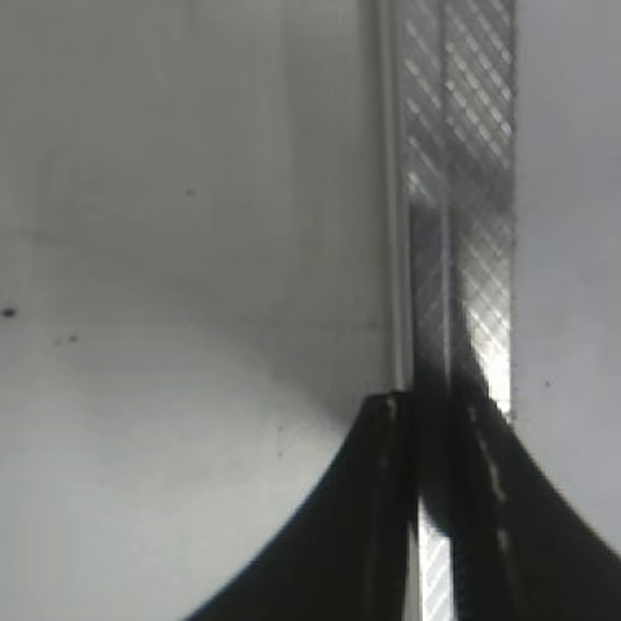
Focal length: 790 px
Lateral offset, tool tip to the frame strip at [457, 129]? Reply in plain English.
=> Lining my fingers up with the frame strip at [457, 129] takes a sideways move of 0.5 cm to the right.
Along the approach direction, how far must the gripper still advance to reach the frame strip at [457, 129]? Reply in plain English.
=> The gripper's remaining advance to be level with the frame strip at [457, 129] is 0.7 cm.
